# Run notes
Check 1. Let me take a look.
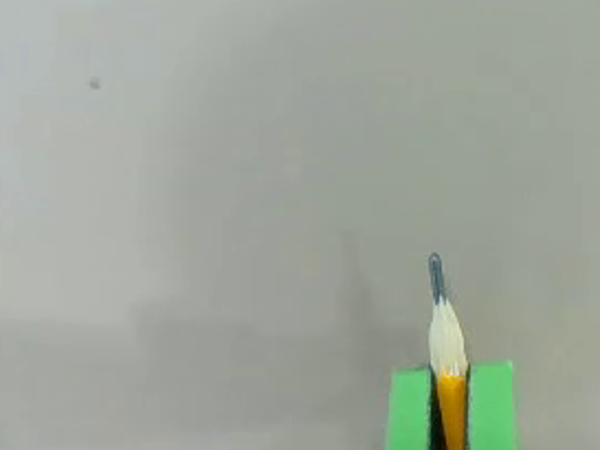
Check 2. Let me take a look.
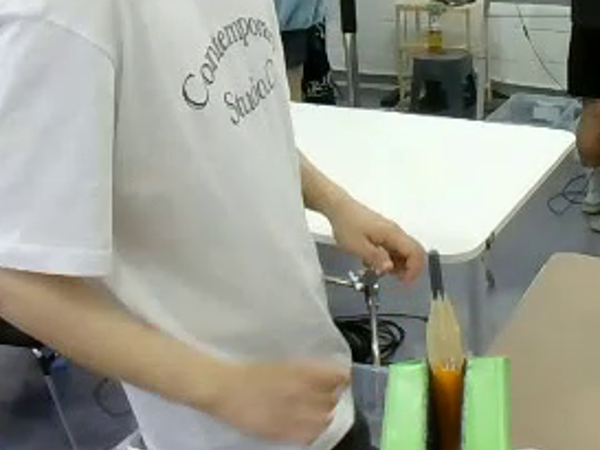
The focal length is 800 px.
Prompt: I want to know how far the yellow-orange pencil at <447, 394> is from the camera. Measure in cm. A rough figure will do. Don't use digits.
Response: Fourteen centimetres.

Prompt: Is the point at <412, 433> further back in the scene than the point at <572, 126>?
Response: No.

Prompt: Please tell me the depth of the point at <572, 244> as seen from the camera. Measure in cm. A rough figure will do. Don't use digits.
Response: Two hundred ninety-five centimetres.

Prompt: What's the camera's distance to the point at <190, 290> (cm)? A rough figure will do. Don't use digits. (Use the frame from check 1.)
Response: Seventeen centimetres.

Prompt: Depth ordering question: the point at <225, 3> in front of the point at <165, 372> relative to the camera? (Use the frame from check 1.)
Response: Yes.

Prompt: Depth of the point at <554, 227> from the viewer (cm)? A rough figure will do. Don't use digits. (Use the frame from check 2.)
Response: Three hundred eight centimetres.

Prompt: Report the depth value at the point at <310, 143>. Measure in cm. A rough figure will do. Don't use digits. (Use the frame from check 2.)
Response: One hundred sixty centimetres.

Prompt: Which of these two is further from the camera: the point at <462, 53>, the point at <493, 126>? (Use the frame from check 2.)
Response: The point at <462, 53>.

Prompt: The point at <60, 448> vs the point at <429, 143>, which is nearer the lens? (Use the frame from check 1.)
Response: The point at <429, 143>.

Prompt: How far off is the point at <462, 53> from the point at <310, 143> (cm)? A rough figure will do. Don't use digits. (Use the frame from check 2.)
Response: Two hundred seventy-seven centimetres.

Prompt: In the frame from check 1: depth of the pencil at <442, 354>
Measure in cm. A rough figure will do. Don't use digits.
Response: Fifteen centimetres.

